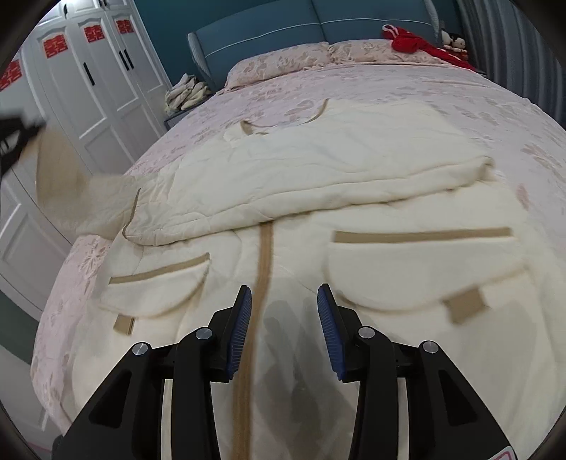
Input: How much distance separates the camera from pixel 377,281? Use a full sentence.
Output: In camera coordinates, pixel 377,281 has a depth of 13 cm.
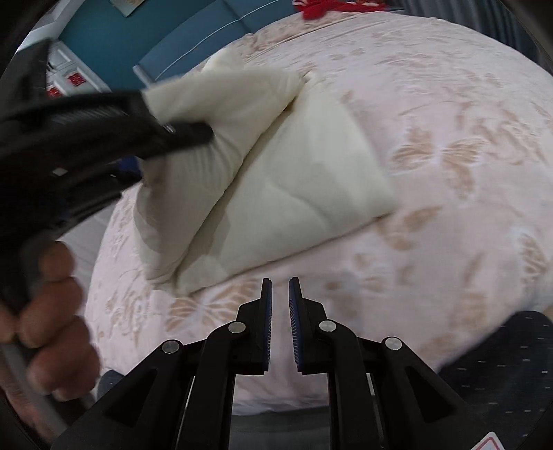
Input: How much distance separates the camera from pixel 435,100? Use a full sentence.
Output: In camera coordinates, pixel 435,100 has a depth of 19 cm.
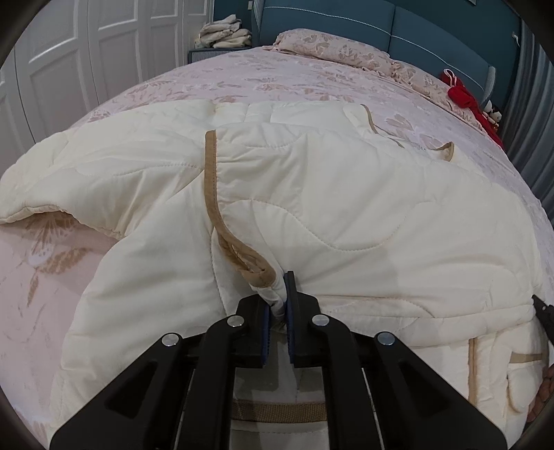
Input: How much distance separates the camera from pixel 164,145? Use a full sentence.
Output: In camera coordinates, pixel 164,145 has a depth of 14 cm.
